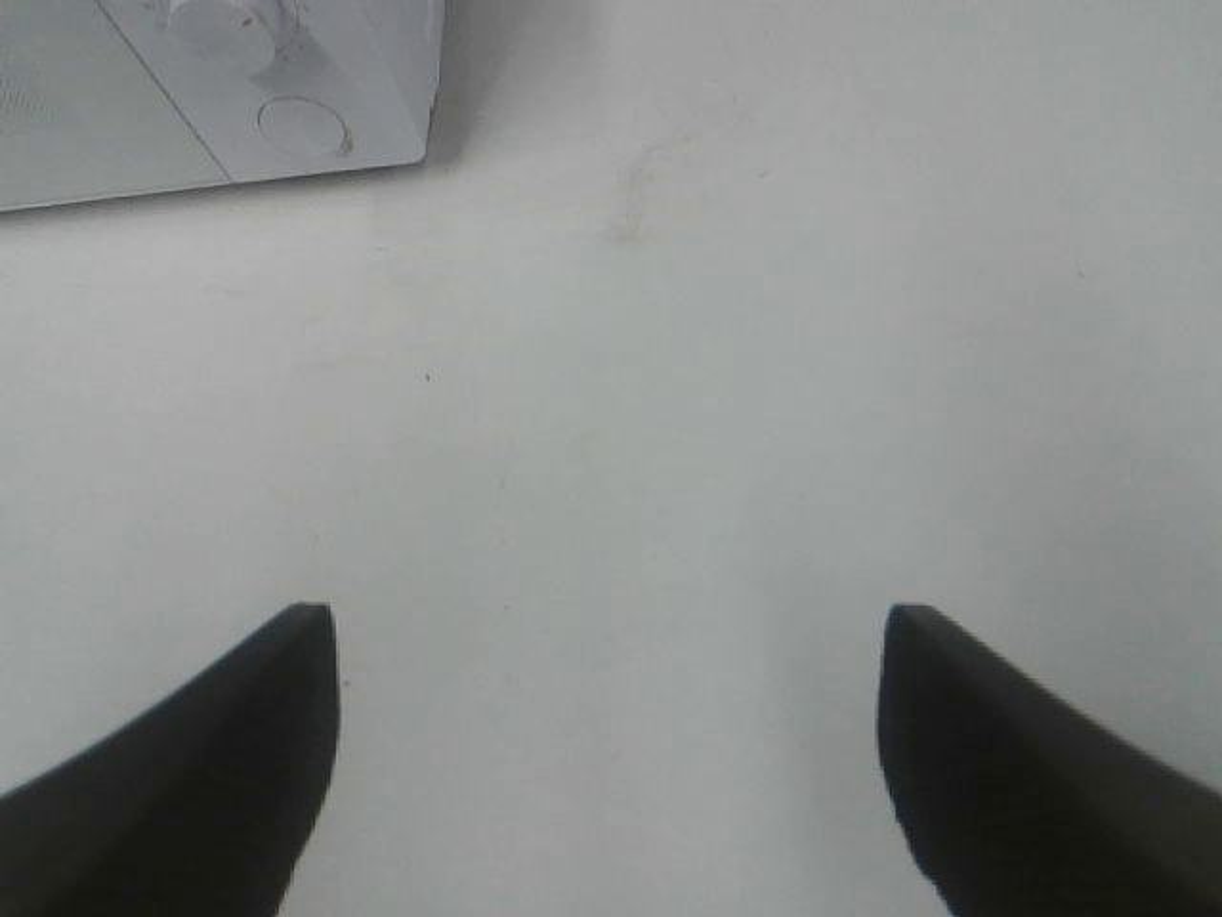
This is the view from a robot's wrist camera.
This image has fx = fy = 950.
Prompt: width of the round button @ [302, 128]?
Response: It's about 36 mm across.

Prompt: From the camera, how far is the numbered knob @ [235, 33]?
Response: Its depth is about 346 mm.

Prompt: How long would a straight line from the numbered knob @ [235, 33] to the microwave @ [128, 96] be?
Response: They're about 80 mm apart.

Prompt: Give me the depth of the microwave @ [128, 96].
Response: Looks like 395 mm.

